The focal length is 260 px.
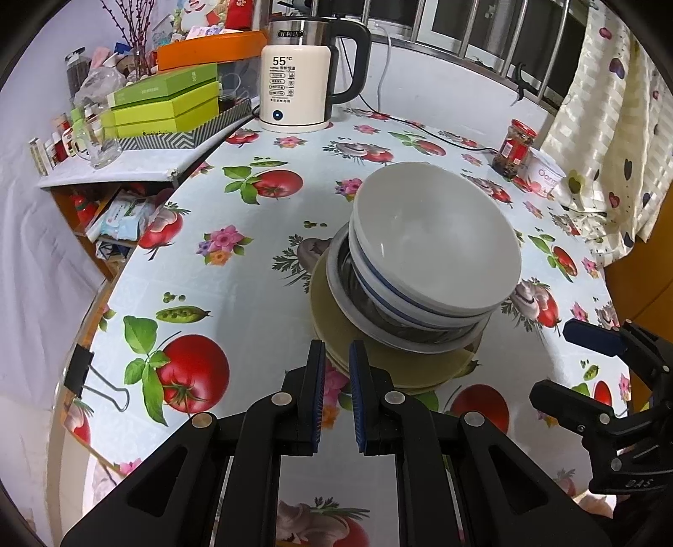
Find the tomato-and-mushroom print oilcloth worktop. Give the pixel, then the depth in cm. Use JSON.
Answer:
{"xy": [236, 295], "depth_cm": 22.1}

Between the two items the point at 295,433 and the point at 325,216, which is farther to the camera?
the point at 325,216

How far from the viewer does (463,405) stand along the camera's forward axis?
0.18m

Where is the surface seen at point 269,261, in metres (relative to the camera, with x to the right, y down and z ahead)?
(-0.063, -0.021, 0.245)

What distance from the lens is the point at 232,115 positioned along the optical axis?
0.44 metres

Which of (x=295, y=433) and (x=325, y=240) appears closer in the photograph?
(x=295, y=433)

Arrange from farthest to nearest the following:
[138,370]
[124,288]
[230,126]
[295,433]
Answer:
[230,126] → [124,288] → [138,370] → [295,433]

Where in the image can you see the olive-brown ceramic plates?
(337, 312)

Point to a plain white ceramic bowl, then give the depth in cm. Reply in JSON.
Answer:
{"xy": [433, 236], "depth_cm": 16.1}

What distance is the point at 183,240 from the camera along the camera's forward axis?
250 millimetres

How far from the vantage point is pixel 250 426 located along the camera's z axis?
0.215 feet

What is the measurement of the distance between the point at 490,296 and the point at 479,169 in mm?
469

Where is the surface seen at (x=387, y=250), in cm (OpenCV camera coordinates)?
(2.8, -1.7, 13.6)

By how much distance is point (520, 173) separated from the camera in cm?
47.9

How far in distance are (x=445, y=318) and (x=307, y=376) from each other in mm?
74

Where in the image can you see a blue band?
(377, 296)

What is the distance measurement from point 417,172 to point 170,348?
0.776ft

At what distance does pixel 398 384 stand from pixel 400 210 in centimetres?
11.3

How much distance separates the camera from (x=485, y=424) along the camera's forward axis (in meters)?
0.06

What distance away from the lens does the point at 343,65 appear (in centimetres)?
53.4

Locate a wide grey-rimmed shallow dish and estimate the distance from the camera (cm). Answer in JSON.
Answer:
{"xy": [337, 269], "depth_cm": 16.9}

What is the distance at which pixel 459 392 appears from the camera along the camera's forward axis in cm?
18.9
